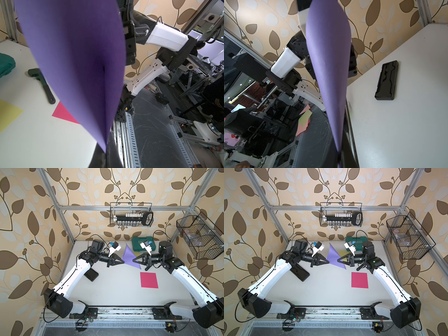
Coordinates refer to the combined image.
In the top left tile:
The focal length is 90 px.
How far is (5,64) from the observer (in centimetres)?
38.5

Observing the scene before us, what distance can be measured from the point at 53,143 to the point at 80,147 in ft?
0.339

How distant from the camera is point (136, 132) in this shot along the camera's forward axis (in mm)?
531

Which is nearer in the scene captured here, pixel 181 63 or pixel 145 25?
pixel 145 25

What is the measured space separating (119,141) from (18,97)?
0.491m

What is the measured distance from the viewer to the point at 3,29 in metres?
0.528

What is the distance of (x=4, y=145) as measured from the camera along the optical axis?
0.891ft

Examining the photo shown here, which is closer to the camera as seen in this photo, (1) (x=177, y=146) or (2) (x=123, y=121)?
(2) (x=123, y=121)

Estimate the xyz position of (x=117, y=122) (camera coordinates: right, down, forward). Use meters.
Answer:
(0.030, 0.198, 0.523)

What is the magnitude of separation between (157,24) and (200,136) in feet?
2.946

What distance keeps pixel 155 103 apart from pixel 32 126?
2.641 ft

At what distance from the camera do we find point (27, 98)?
385 millimetres

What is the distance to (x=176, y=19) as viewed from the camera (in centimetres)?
59.1

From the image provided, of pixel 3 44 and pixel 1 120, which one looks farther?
pixel 3 44

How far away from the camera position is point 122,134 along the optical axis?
0.485m

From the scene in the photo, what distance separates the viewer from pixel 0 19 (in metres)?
0.498

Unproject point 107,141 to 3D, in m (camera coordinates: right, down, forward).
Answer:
(-0.004, 0.041, 0.072)
